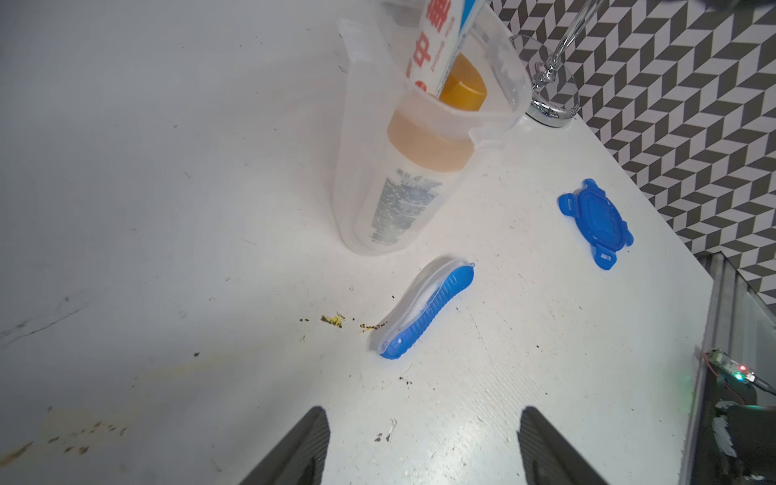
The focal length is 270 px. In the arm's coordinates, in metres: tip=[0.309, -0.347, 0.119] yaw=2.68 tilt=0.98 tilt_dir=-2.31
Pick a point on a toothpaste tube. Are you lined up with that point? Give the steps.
Toothpaste tube: at (448, 15)
Spot straight below the gripper: (356, 408)
Error right in the image ~ -0.006 m, ignoring height (the point only appears right of the landing spot because of the viewpoint)
Error up in the image ~ 0.127 m
Image right, in the arm's axes = (cos(yaw), sin(yaw)) = (cos(2.68), sin(2.68)) = (-0.895, 0.445)
Image up, in the arm's axes = (-sin(yaw), cos(yaw)) = (-0.445, -0.895)
Move = error right * image right + error up * image up = -0.006 * (-0.895, 0.445) + 0.127 * (-0.445, -0.895) = (-0.051, -0.116) m
New position = tip + move = (0.309, -0.347) + (-0.051, -0.116) = (0.258, -0.463) m
Distance to move = sqrt((-0.051)**2 + (-0.116)**2) = 0.127 m
Lined up (within 0.02 m)? 0.127 >= 0.02, so no
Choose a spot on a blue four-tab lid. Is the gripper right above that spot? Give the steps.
Blue four-tab lid: at (602, 226)
Spot straight below the gripper: (356, 408)
Error right in the image ~ 0.300 m
Error up in the image ~ 0.195 m
Image right, in the arm's axes = (cos(yaw), sin(yaw)) = (cos(2.68), sin(2.68)) = (-0.895, 0.445)
Image up, in the arm's axes = (-sin(yaw), cos(yaw)) = (-0.445, -0.895)
Move = error right * image right + error up * image up = 0.300 * (-0.895, 0.445) + 0.195 * (-0.445, -0.895) = (-0.355, -0.041) m
New position = tip + move = (0.309, -0.347) + (-0.355, -0.041) = (-0.046, -0.388) m
Distance to move = sqrt((-0.355)**2 + (-0.041)**2) = 0.357 m
Lined up (within 0.02 m)? 0.357 >= 0.02, so no
